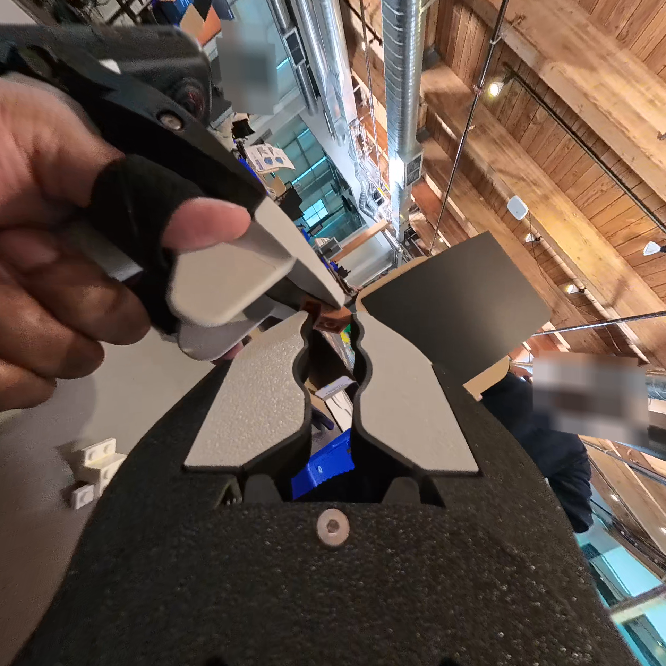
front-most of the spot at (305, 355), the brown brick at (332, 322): the spot at (305, 355)
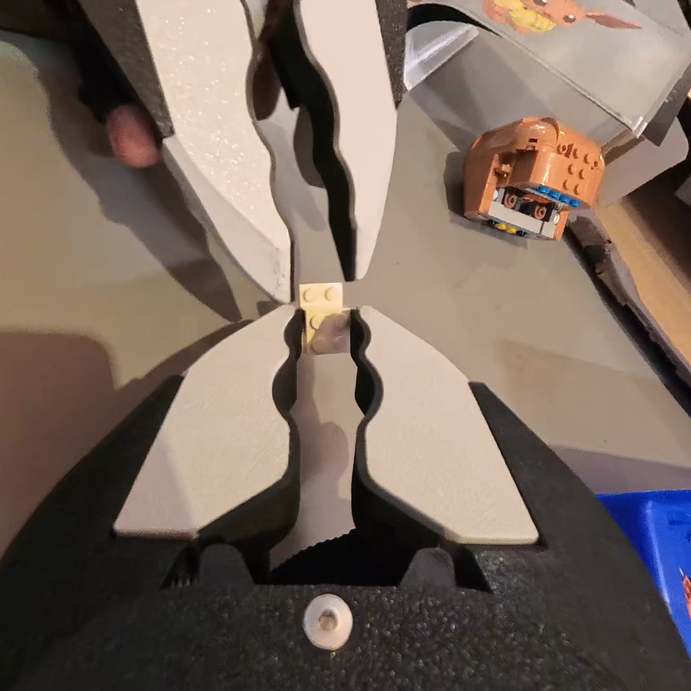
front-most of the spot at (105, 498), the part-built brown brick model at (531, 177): the spot at (105, 498)
